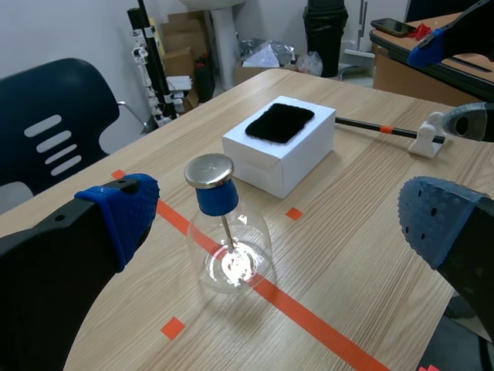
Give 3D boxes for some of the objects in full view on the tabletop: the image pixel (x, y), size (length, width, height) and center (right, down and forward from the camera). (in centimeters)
- clear glass jar: [229, 245]; [7.9, 6.9, 15.4]; [-2.1, 5.5, 31.4] cm

